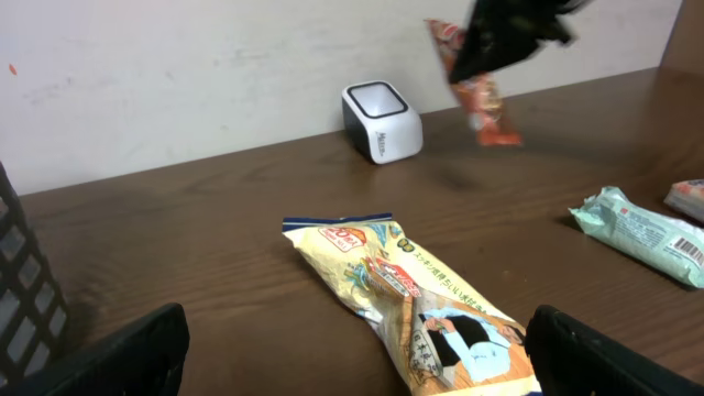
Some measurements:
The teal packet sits 12.0in from the camera.
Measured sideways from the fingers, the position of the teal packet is 10.2in right.
